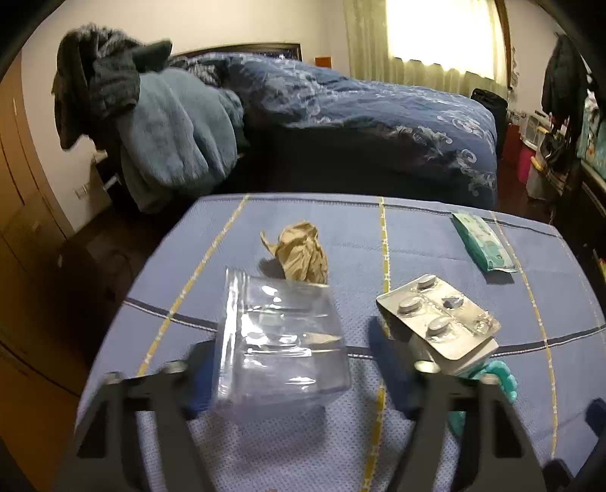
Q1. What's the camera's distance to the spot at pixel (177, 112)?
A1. about 0.370 meters

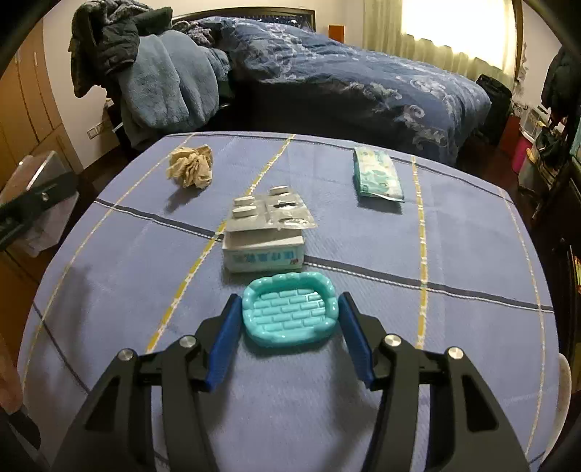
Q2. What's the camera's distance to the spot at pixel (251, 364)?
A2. about 0.109 meters

